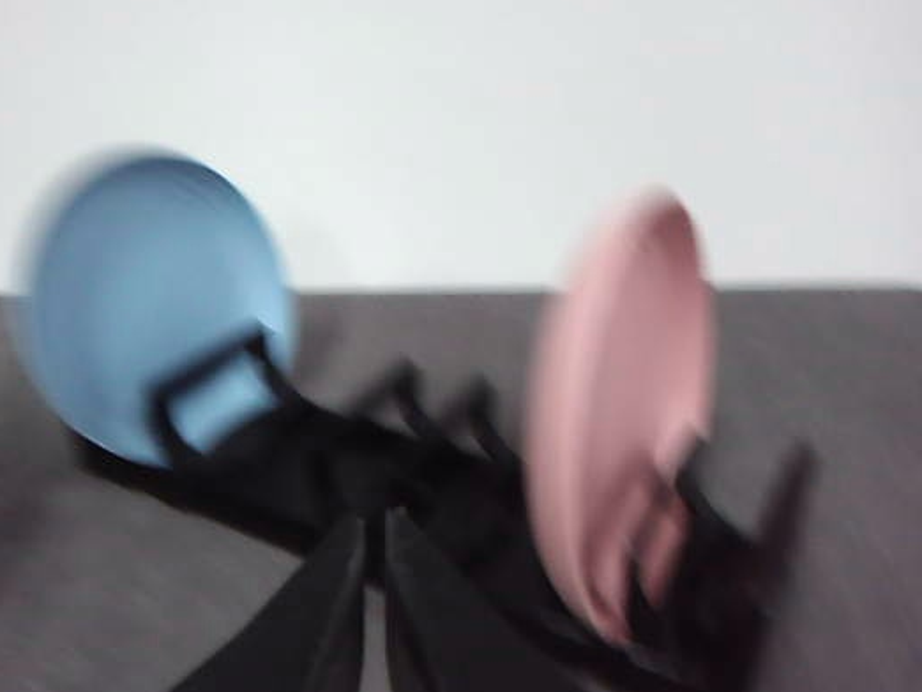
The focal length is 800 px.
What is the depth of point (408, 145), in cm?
70.4
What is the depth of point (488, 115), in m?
0.685
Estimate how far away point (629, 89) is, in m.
0.664
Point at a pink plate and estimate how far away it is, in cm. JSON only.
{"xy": [622, 378], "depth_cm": 38.6}
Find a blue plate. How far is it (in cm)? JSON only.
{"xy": [154, 267], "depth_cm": 50.6}
